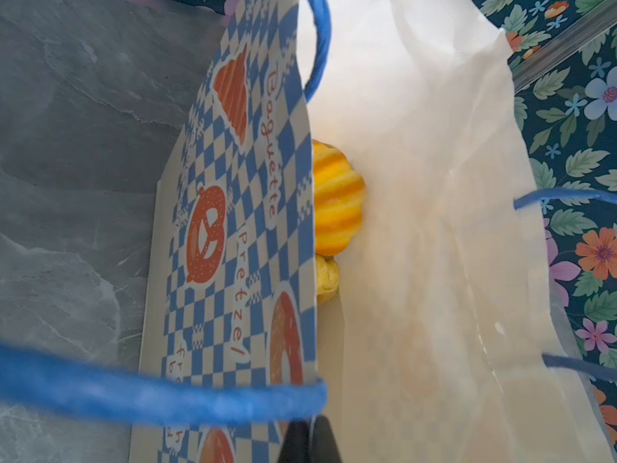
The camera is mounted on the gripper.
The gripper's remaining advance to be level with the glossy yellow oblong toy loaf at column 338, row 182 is 21.6cm.
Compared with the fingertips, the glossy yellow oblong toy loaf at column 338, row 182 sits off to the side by 2.3cm right.
